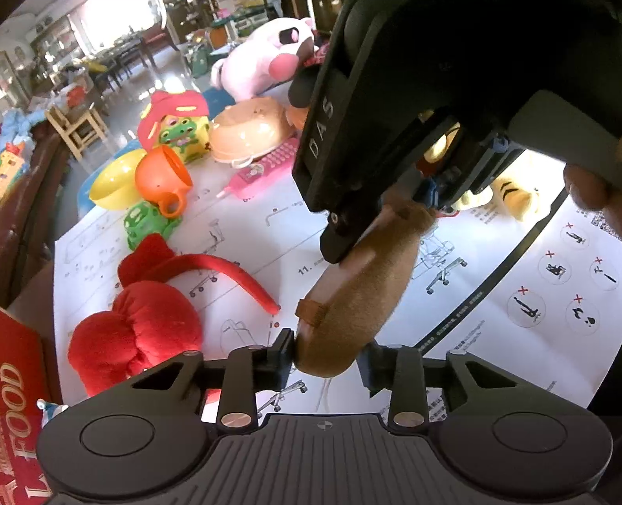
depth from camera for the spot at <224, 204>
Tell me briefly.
Somewhere near 291 millimeters.

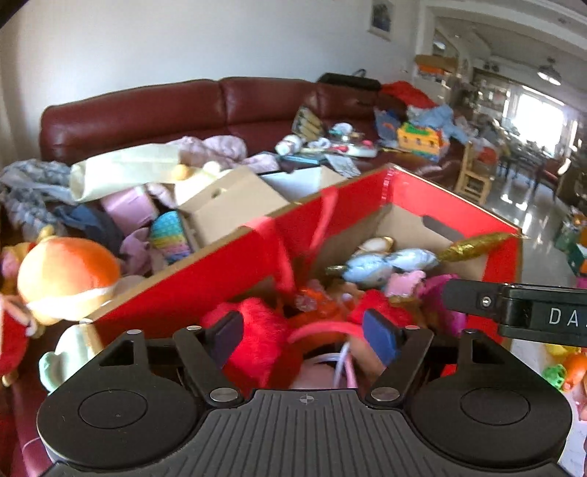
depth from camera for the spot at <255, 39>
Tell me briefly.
Somewhere near 1278 millimeters.

